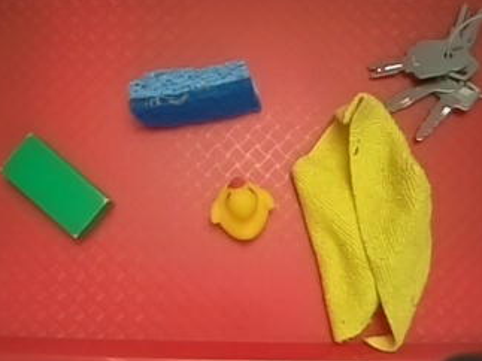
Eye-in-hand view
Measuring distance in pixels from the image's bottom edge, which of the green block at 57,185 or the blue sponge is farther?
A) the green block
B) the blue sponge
B)
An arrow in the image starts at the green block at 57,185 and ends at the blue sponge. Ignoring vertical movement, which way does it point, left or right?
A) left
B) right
B)
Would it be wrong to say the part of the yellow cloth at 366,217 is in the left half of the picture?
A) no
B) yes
B)
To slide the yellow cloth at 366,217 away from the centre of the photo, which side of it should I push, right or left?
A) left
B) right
A)
